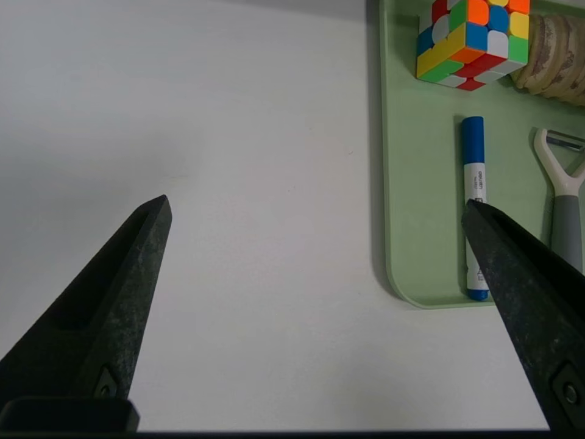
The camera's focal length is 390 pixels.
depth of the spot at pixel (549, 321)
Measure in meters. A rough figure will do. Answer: Looks like 0.08 m.
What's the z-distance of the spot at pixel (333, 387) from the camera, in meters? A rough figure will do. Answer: 0.28 m from the camera.
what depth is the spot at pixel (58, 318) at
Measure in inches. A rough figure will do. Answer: Roughly 3 in.
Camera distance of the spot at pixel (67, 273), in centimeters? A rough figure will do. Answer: I'd say 23 cm.
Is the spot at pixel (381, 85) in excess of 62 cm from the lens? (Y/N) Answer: N
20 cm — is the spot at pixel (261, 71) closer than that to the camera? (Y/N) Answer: N
